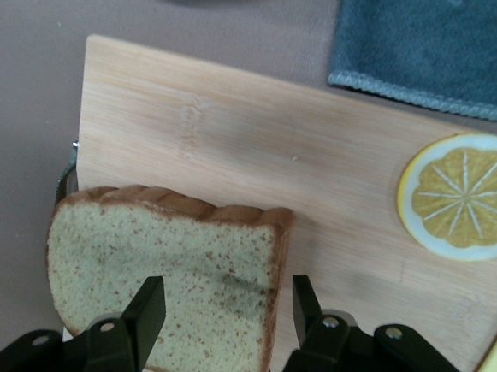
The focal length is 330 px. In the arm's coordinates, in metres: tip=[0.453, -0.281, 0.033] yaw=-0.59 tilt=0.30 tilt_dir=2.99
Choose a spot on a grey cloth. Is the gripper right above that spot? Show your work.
Grey cloth: at (429, 32)
Going straight down, the gripper lands at: (231, 281)
Offset right in the picture: about 0.086 m
Offset up in the picture: about 0.120 m
Picture right, in the arm's axes = (cos(yaw), sin(yaw)) = (cos(-0.59), sin(-0.59)) = (0.831, -0.556)
Picture up, in the arm's axes = (-sin(yaw), cos(yaw)) = (0.556, 0.831)
Move = offset right * picture right + offset up * picture up = 0.086 * (0.831, -0.556) + 0.120 * (0.556, 0.831) = (0.138, 0.052) m
New position = tip + move = (0.453, -0.281) + (0.138, 0.052) = (0.591, -0.229) m
Distance to move = sqrt(0.138^2 + 0.052^2) = 0.147 m
Lined up (within 0.02 m)? 0.147 >= 0.02, so no
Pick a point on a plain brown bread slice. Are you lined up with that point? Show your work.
Plain brown bread slice: at (218, 256)
Going straight down, the gripper lands at: (231, 281)
Offset right in the picture: about -0.008 m
Offset up in the picture: about 0.013 m
Picture right, in the arm's axes = (cos(yaw), sin(yaw)) = (cos(-0.59), sin(-0.59)) = (0.831, -0.556)
Picture up, in the arm's axes = (-sin(yaw), cos(yaw)) = (0.556, 0.831)
Move = offset right * picture right + offset up * picture up = -0.008 * (0.831, -0.556) + 0.013 * (0.556, 0.831) = (0.001, 0.015) m
New position = tip + move = (0.453, -0.281) + (0.001, 0.015) = (0.454, -0.266) m
Distance to move = sqrt(0.001^2 + 0.015^2) = 0.015 m
Lined up (within 0.02 m)? 0.015 < 0.02, so yes
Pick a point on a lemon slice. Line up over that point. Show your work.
Lemon slice: at (459, 188)
Going straight down, the gripper lands at: (231, 281)
Offset right in the picture: about 0.102 m
Offset up in the picture: about 0.053 m
Picture right, in the arm's axes = (cos(yaw), sin(yaw)) = (cos(-0.59), sin(-0.59)) = (0.831, -0.556)
Picture up, in the arm's axes = (-sin(yaw), cos(yaw)) = (0.556, 0.831)
Move = offset right * picture right + offset up * picture up = 0.102 * (0.831, -0.556) + 0.053 * (0.556, 0.831) = (0.114, -0.013) m
New position = tip + move = (0.453, -0.281) + (0.114, -0.013) = (0.567, -0.294) m
Distance to move = sqrt(0.114^2 + (-0.013)^2) = 0.115 m
Lined up to begin with (within 0.02 m)? 0.115 >= 0.02, so no
